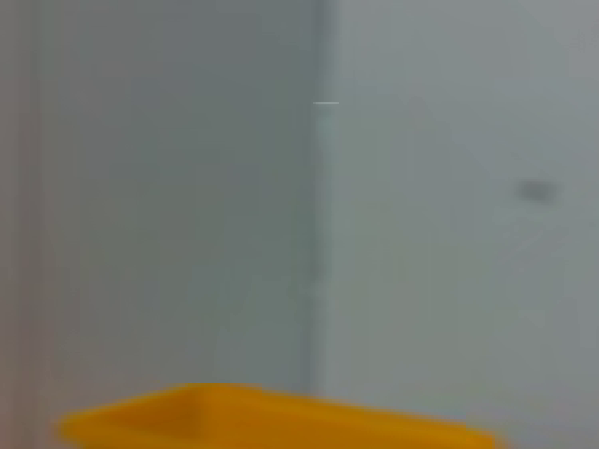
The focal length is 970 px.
point (x=72, y=302) observed depth: 685 mm.
measured distance point (x=179, y=96) to point (x=72, y=302): 224 mm.
point (x=539, y=422) depth from viewpoint: 896 mm.
